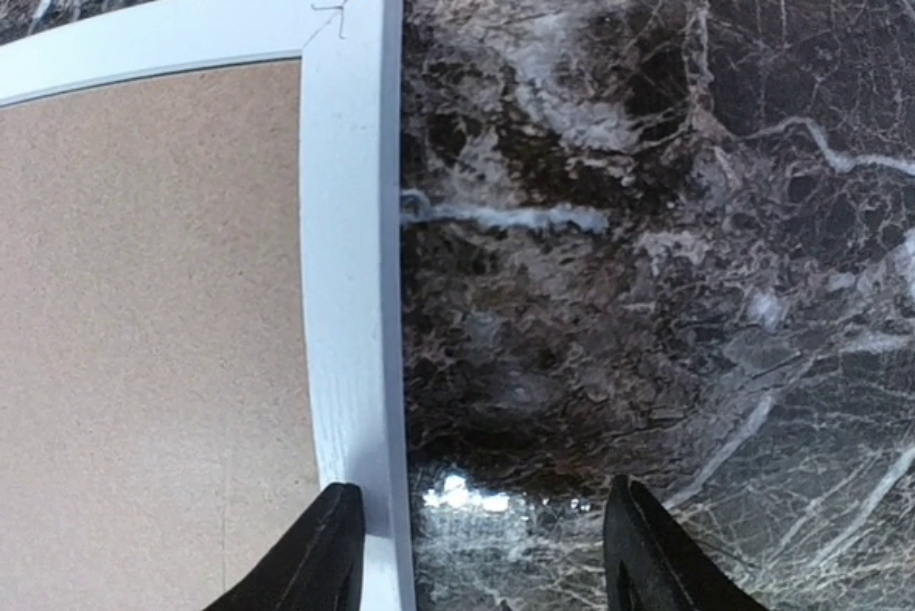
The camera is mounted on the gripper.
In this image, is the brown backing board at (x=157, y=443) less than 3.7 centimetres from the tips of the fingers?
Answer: No
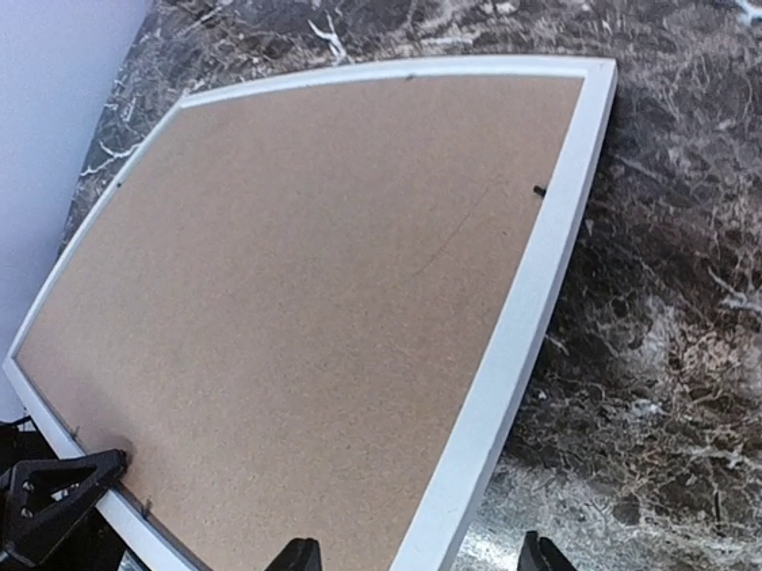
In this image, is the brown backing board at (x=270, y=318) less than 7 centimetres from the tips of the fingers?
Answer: No
